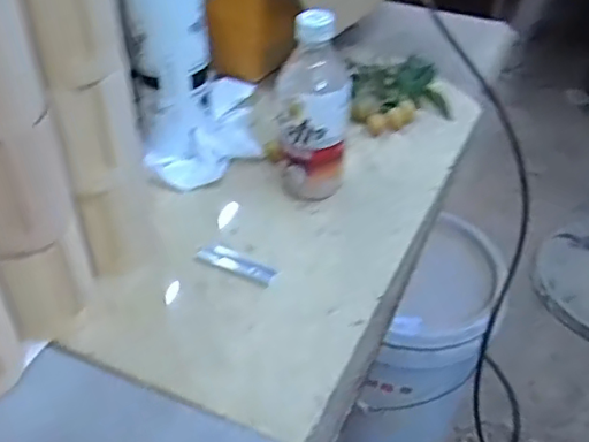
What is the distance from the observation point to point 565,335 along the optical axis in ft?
4.725

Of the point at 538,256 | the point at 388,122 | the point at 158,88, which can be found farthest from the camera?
the point at 538,256

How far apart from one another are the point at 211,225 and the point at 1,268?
8.55 inches

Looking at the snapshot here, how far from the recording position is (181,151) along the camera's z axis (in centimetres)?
74.7

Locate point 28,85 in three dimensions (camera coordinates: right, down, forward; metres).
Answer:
(-0.177, -0.089, 0.461)

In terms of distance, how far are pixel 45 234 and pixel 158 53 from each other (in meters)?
0.250

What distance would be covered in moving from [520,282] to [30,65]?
4.337 feet

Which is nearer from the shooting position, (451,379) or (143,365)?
(143,365)

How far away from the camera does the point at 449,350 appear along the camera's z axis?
1011 mm

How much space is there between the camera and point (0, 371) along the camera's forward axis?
0.523 metres

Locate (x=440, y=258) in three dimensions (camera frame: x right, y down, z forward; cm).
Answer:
(24.5, 6.3, 115.3)

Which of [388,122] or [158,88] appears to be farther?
[388,122]

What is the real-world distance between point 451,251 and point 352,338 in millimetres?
609

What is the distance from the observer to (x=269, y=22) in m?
0.808

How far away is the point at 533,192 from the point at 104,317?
148.4 centimetres

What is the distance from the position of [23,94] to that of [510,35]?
0.760m

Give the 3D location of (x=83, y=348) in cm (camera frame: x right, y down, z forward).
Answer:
(-17.6, 10.6, 57.4)

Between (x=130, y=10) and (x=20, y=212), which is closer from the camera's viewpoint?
(x=20, y=212)

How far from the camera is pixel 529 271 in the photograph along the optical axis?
1574mm

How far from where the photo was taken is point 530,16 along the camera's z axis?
2.630 meters

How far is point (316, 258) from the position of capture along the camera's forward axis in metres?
0.656

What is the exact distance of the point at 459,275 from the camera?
3.725 feet

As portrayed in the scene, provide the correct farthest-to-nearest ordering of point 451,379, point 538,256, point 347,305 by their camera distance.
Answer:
1. point 538,256
2. point 451,379
3. point 347,305
